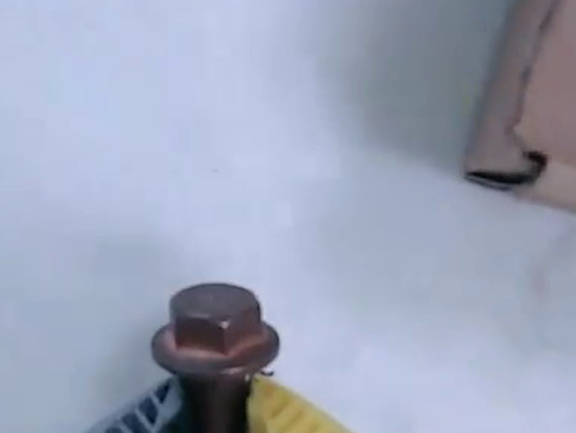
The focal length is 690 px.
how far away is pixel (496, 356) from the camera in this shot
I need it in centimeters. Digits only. 15.4
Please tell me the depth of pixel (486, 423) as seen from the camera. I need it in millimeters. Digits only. 155
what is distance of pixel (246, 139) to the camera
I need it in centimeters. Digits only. 15.4
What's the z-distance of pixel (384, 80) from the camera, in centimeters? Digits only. 15.2
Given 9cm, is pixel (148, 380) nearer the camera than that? Nope
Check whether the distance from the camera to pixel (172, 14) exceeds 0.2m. Nope
